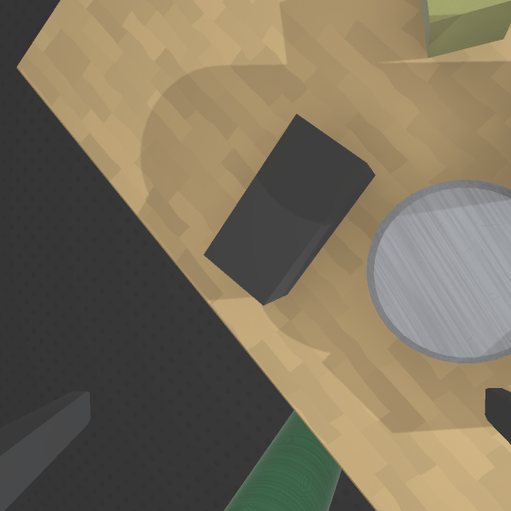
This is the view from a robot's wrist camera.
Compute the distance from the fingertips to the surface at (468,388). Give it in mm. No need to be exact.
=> 144
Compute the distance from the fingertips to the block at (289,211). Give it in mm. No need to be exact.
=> 107
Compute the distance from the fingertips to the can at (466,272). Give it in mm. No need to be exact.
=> 109
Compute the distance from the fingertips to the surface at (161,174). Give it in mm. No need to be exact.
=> 200
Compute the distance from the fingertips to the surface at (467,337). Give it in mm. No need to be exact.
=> 106
